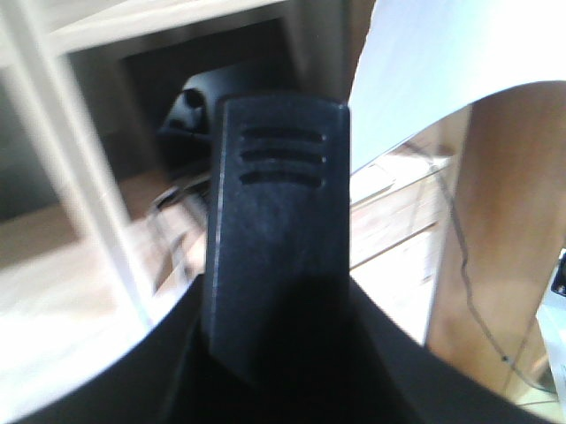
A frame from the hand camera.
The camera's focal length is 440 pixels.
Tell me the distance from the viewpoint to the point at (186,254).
62.5 centimetres.
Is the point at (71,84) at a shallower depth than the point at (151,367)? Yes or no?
No.
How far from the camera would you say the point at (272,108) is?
10.2 centimetres.
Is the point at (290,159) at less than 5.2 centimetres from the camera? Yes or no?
No.
